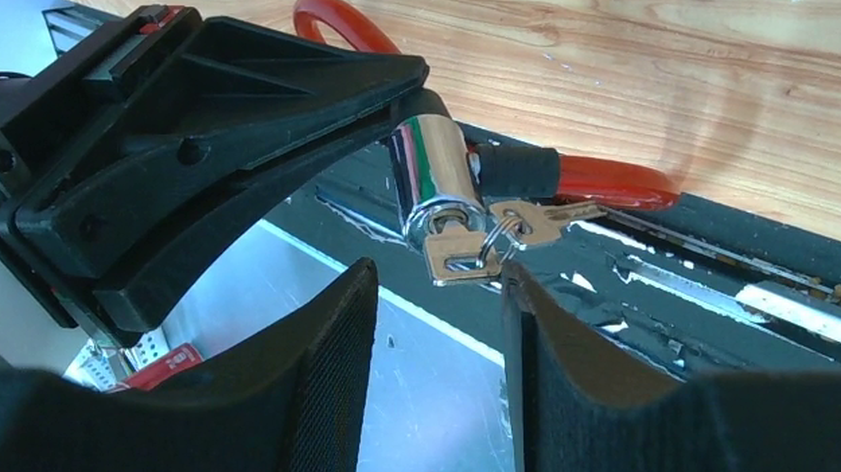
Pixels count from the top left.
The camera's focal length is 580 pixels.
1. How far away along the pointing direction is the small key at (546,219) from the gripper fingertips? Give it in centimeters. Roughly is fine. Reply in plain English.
Along the tool axis, the small key at (546,219) sits beyond the tool tip by 2 centimeters.
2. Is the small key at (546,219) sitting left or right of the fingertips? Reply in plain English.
The small key at (546,219) is positioned to the gripper's right.
